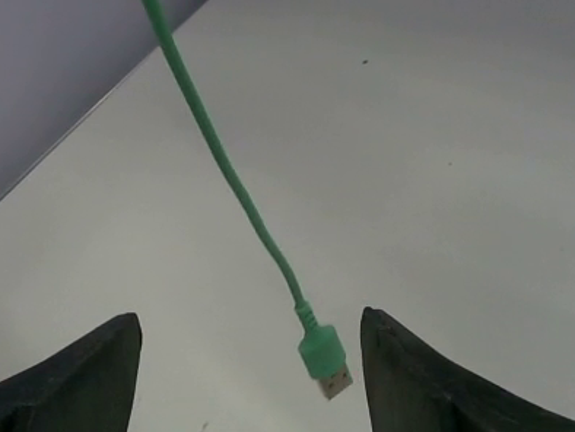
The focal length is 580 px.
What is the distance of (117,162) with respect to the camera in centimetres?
61.7

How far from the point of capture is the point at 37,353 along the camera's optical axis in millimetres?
490

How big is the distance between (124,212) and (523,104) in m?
0.37

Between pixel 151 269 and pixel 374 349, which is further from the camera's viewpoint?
pixel 151 269

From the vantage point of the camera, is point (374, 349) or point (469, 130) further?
point (469, 130)

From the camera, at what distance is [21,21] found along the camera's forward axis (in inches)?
26.82

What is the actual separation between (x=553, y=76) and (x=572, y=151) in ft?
0.26

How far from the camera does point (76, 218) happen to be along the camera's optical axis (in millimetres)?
587

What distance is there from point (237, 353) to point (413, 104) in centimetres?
25.5

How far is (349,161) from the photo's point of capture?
1.591 ft

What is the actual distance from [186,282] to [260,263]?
68 mm

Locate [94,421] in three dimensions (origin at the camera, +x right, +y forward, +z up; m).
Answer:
(-0.036, 0.105, -0.039)

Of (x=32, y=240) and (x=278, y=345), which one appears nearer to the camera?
(x=278, y=345)

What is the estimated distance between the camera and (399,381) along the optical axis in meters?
0.10

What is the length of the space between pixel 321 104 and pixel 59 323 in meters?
0.31

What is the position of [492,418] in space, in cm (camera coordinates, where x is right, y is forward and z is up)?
(2.8, 7.7, -2.7)

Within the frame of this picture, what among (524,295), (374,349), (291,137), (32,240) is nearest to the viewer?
(374,349)

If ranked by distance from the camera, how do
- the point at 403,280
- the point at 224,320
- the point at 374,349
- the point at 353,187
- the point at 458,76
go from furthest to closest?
the point at 458,76 > the point at 353,187 > the point at 224,320 > the point at 403,280 > the point at 374,349

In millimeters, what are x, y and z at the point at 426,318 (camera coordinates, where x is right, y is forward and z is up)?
(90, 373, -67)

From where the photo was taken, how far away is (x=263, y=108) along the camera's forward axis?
1.880 feet

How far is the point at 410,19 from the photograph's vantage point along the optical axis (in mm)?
570

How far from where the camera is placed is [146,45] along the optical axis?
79.4cm

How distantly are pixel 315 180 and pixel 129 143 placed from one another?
0.818ft
